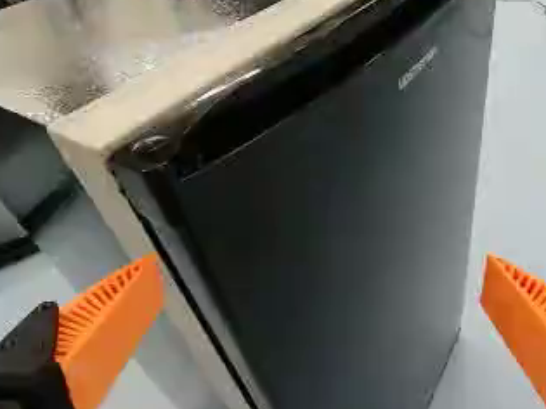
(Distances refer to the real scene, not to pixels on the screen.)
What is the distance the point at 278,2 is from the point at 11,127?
197 mm

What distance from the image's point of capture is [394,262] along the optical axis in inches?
16.50

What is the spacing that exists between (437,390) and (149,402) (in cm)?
59.5

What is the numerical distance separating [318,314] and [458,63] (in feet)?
0.921

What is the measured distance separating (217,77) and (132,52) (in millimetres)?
93

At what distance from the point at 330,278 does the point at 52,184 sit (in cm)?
20.1

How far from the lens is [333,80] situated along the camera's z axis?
0.245 metres

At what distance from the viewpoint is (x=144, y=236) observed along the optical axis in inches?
9.25

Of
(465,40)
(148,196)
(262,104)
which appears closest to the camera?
(148,196)

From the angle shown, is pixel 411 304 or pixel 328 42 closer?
pixel 328 42

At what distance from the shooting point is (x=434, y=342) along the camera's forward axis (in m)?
0.679

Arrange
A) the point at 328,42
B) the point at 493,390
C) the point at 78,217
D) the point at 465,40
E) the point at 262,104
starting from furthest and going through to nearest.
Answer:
the point at 493,390, the point at 465,40, the point at 78,217, the point at 328,42, the point at 262,104

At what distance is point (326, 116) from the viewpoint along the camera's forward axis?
0.801 feet

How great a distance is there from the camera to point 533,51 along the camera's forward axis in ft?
5.679

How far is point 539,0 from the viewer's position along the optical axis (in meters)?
2.143

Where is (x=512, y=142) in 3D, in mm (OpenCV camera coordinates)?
(808, -204, 1292)

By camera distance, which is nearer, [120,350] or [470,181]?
[120,350]

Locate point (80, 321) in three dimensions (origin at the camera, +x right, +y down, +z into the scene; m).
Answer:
(-0.062, 0.038, 0.149)

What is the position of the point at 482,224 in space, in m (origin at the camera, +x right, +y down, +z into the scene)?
(0.574, 0.057, 1.072)

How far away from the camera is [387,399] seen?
552 millimetres

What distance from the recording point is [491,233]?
3.436 feet

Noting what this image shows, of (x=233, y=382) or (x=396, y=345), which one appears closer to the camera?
(x=233, y=382)

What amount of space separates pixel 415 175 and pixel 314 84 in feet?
0.635
